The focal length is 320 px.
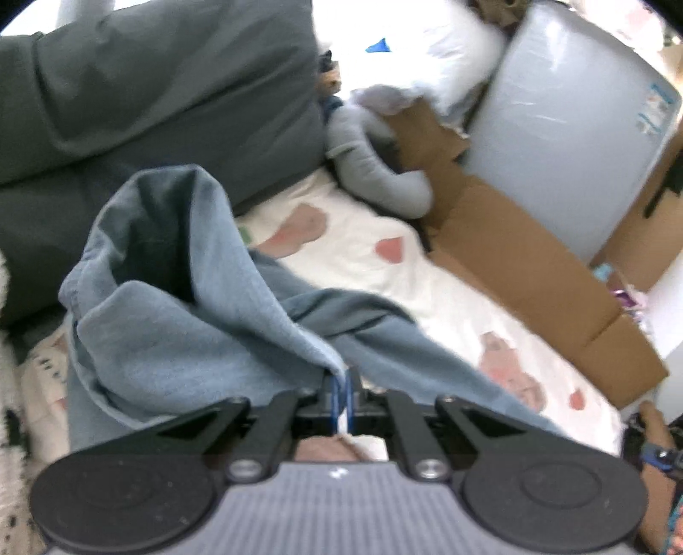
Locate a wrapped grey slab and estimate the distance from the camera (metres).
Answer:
(563,128), 0.516 metres

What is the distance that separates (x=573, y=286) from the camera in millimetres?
607

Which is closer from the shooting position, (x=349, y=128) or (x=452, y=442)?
(x=452, y=442)

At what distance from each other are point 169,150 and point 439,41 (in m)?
0.630

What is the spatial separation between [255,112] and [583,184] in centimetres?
71.9

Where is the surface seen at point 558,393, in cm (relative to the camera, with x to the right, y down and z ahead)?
(49.7, 21.7, 56.6)

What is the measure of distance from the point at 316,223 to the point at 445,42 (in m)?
0.535

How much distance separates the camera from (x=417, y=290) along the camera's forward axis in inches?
24.08

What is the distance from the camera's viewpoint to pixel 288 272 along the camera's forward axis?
1.509 feet

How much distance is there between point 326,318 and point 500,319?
1.468 feet

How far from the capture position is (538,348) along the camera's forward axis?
64.3 cm

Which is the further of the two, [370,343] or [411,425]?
[370,343]

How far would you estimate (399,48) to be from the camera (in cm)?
64.5

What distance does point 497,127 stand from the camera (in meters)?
0.631

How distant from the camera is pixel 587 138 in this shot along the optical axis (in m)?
0.484

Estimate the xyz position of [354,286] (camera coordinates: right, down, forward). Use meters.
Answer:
(0.026, -0.019, 0.556)

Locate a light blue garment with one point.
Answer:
(179, 341)

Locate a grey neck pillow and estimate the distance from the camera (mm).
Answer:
(375, 170), 606 mm

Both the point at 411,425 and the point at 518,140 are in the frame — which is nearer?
the point at 411,425

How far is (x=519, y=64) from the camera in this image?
50.9 cm

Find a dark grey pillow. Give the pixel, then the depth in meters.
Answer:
[128,106], 0.291 meters
